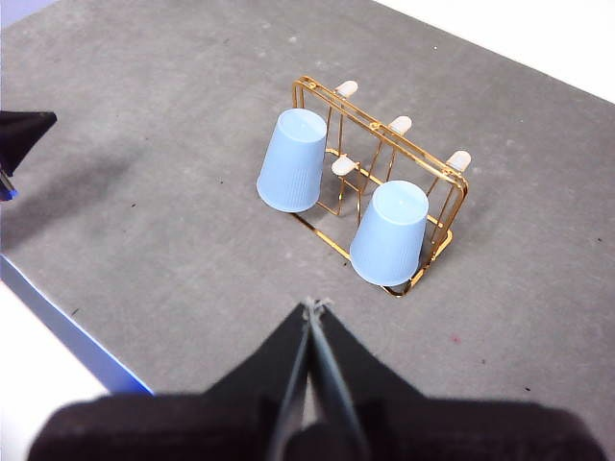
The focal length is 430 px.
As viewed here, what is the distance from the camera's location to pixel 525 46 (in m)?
0.743

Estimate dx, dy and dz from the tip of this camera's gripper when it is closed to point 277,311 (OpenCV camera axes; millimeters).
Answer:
(-46, 69, 395)

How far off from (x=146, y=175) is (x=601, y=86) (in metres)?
0.733

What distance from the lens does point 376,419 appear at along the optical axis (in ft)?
0.201

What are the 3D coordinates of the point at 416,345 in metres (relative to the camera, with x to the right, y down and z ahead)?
(0.117, 0.135, 0.502)

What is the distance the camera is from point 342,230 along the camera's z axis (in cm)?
58.0

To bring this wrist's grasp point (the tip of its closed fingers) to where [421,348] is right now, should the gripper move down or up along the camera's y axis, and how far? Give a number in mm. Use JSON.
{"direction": "down", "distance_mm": 108}

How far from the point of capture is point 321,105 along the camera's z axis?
2.285 ft

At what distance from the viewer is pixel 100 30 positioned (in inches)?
30.49

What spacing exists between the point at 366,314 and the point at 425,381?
0.097m

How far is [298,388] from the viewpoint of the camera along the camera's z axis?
102 mm

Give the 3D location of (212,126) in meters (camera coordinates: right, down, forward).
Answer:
(-0.157, -0.158, 0.667)

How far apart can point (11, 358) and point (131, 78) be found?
458mm

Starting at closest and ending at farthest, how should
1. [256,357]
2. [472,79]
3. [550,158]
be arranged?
[256,357], [550,158], [472,79]

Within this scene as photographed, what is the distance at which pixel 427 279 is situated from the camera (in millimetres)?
545

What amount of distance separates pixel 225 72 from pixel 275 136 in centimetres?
33.2

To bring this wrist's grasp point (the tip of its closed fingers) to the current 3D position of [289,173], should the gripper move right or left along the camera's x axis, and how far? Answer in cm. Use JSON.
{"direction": "left", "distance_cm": 2.9}

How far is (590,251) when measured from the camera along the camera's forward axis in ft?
1.877

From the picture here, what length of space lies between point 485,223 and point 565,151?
0.647 feet

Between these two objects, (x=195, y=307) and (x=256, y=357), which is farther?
(x=195, y=307)

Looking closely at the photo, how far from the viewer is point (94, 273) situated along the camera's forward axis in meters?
0.534

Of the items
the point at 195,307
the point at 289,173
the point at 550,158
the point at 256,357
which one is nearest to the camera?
the point at 256,357

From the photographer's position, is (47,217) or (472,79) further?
(472,79)

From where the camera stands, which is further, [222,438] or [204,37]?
[204,37]

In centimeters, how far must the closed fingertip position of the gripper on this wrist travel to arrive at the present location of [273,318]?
40.1

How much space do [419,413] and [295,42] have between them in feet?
2.644

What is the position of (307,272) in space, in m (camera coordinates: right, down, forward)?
(-0.010, 0.055, 0.546)
